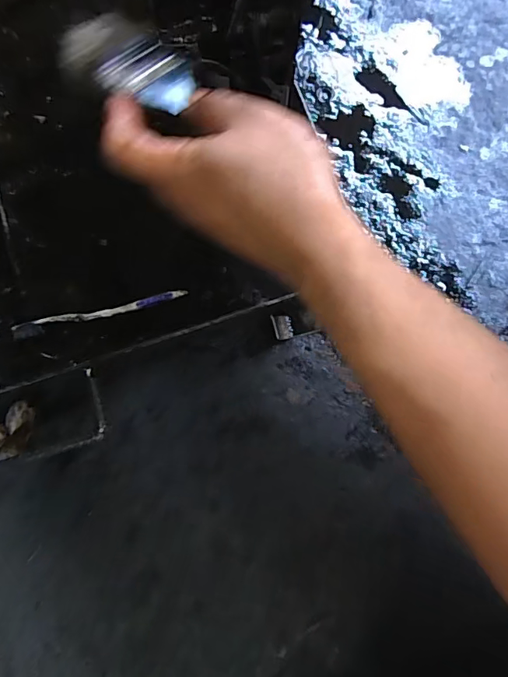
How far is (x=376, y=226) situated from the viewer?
0.517m

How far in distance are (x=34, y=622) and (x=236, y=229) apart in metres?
0.451

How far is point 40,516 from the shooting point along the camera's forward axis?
1.568ft

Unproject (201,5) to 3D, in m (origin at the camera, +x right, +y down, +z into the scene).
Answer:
(-0.034, -0.214, 0.282)

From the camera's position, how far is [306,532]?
465mm

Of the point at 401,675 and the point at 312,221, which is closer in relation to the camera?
the point at 312,221

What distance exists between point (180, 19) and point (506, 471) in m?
0.314

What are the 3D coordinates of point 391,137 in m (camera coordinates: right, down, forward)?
(0.160, -0.236, 0.531)

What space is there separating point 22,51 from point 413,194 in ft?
1.611

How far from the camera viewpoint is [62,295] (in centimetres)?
48.8

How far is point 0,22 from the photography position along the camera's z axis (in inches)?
20.91

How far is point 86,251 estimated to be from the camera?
1.628 ft

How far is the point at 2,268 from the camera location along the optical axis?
49.3 centimetres

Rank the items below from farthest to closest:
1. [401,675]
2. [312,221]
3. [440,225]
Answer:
[440,225]
[401,675]
[312,221]

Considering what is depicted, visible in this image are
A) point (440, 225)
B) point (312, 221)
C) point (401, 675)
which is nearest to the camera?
point (312, 221)

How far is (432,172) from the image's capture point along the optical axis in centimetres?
52.6

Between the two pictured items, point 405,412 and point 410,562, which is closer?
point 405,412

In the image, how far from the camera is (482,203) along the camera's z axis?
1.714 feet

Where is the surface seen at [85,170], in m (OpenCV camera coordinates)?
(-0.189, -0.189, 0.506)

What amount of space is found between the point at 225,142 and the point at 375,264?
91mm

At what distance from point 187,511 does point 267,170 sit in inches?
14.45

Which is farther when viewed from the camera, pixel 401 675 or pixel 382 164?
pixel 382 164

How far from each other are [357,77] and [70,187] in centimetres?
36.2
